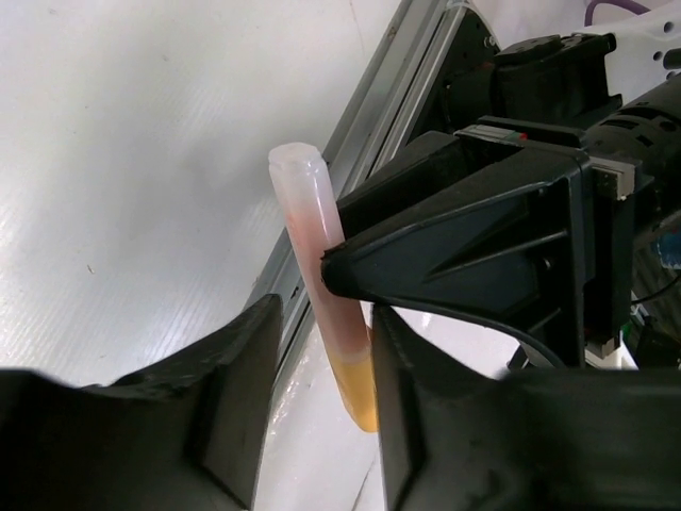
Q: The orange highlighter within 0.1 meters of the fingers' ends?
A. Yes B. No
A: A.
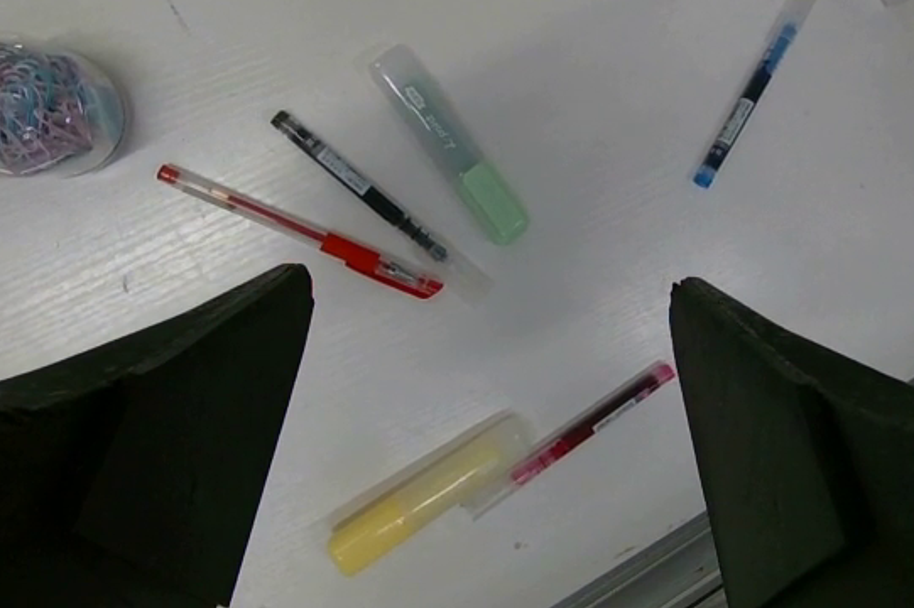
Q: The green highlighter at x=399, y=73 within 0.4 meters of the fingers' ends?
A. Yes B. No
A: A.
